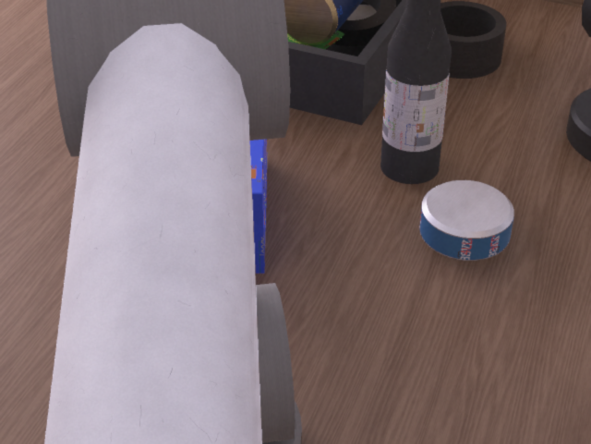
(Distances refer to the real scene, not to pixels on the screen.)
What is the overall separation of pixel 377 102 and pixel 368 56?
7.9cm

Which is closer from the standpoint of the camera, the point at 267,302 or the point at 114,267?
the point at 114,267

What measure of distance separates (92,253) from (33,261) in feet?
1.793

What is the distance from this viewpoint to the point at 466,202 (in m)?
0.958

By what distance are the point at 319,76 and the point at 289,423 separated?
1.681 feet

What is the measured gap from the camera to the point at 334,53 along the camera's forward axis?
3.583 ft

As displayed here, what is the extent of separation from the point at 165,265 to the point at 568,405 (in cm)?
49.9

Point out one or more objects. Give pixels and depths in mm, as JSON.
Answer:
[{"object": "can", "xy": [466, 220], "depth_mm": 937}]

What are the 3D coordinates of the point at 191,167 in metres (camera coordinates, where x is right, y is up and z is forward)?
(-0.046, 0.024, 0.454)

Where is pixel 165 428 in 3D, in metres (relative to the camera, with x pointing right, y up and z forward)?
(-0.045, -0.072, 0.361)

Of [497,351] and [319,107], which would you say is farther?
[319,107]

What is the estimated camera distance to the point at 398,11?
1.164 metres

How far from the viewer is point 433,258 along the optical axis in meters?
0.950

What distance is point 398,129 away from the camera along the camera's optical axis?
3.289 ft

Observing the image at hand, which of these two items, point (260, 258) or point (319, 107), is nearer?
point (260, 258)

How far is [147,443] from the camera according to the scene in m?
0.357

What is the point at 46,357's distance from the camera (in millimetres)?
854

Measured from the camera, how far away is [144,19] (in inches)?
20.42
